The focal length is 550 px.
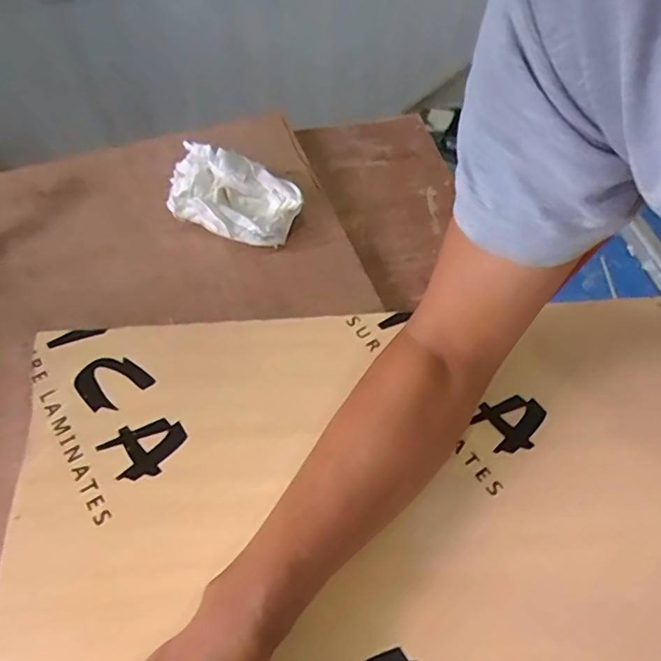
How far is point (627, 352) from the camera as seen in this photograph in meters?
0.49

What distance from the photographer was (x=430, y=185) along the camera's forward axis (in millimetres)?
646

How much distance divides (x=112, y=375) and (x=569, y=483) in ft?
1.25

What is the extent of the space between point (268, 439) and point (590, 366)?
0.29 metres

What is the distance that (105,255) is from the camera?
0.58 m

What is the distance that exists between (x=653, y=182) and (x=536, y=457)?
0.854ft

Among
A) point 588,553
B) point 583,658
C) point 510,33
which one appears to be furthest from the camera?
point 588,553

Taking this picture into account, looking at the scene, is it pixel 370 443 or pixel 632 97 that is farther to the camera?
pixel 370 443

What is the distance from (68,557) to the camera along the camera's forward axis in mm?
389

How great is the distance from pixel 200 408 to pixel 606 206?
0.33 metres

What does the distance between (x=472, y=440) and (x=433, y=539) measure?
0.09m

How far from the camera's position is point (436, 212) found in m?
0.62

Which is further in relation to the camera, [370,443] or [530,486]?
[530,486]

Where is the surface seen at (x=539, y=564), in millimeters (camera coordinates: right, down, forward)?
(150, 169, 394)

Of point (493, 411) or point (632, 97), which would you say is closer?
point (632, 97)

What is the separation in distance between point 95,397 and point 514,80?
0.39 meters

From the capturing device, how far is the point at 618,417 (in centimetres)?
46.2

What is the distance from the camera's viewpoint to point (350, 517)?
353 mm

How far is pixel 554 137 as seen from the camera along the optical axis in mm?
249

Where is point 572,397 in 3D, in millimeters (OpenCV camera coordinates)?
(208, 57, 469)

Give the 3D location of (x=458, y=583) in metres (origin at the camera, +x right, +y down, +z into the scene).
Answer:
(0.090, 0.178, 0.386)

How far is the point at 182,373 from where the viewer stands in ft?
1.55

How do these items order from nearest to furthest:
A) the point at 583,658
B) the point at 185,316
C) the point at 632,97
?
1. the point at 632,97
2. the point at 583,658
3. the point at 185,316
